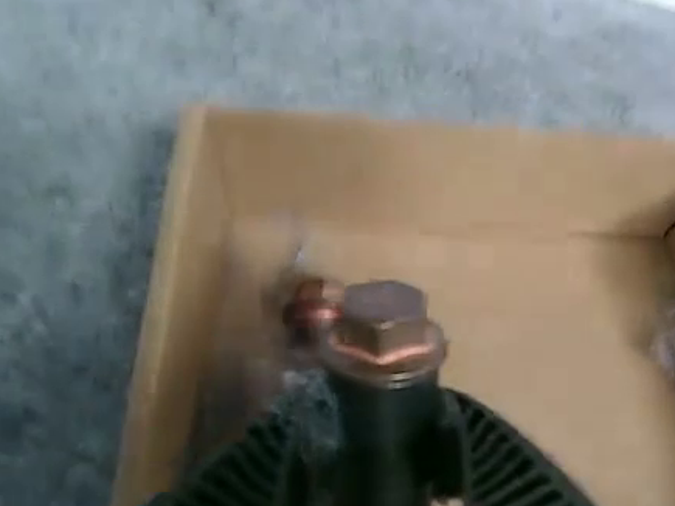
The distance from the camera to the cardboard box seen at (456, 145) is 8.1 in.
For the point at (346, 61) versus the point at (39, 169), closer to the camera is the point at (39, 169).
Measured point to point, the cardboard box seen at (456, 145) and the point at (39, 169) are 5.4 in apart.
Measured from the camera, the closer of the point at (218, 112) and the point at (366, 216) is the point at (218, 112).
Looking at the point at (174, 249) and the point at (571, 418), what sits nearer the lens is the point at (174, 249).
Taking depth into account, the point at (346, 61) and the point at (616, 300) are 5.6 in apart.
